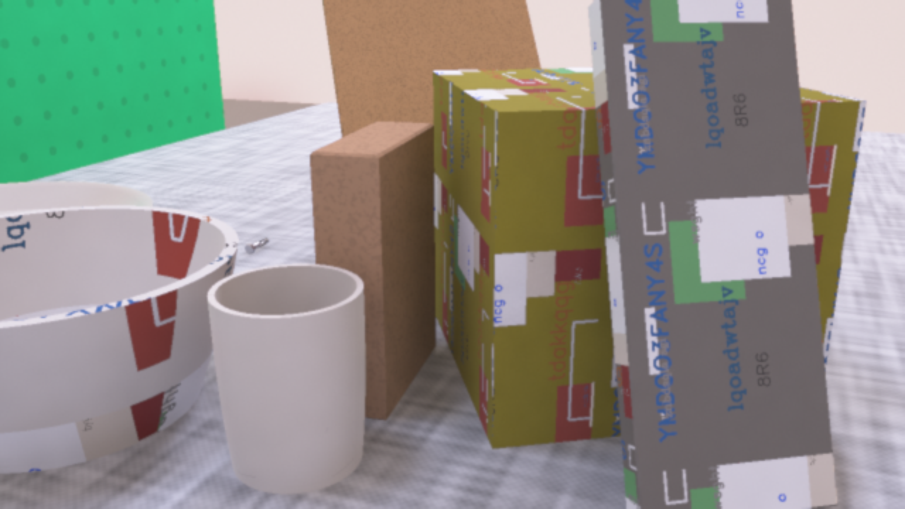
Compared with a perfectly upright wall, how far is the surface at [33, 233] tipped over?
15 degrees
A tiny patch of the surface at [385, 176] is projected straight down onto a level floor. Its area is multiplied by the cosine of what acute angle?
90 degrees
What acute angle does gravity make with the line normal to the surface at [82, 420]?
70 degrees
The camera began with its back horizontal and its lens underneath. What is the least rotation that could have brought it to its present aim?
72 degrees
